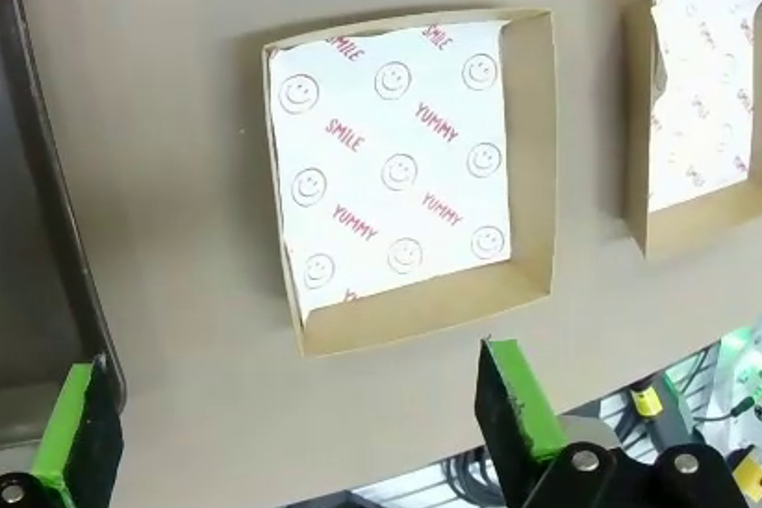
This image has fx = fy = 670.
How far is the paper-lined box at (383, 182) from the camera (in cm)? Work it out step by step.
Physical span ≈ 13.2 cm
Edge pixels: (276, 194), (555, 164)
Span in pixels = √((555 − 276)² + (194 − 164)²) = 281 px
Distance from the camera = focal length × physical span ÷ span in pixels = 670 × 13.2 ÷ 281 = 31.5 cm
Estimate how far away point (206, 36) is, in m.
0.278
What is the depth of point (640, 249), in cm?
33.9
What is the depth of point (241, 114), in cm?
29.0
